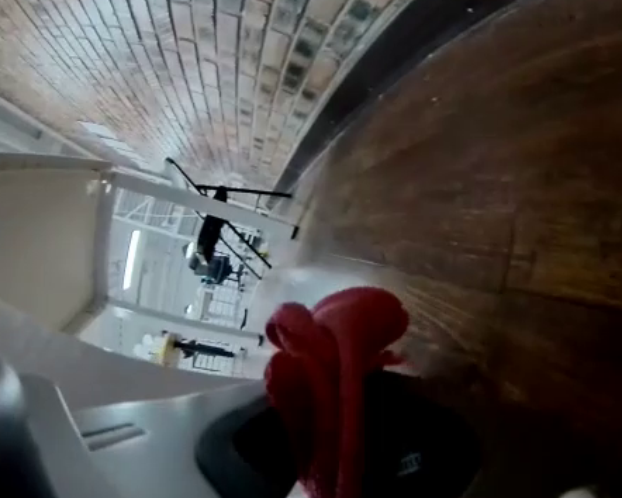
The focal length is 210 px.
What is the distance between the camera and the red cloth seen at (338, 335)?
Answer: approx. 8.4 cm
What is the distance between the camera and the surface at (241, 221)?
Answer: approx. 73.3 cm
What is the distance between the camera and the surface at (408, 92)?
Answer: approx. 30.3 cm
What is the distance between the camera and the surface at (375, 145)?
Answer: approx. 36.9 cm
What is the distance between the camera and the surface at (258, 169)?
Answer: approx. 126.9 cm
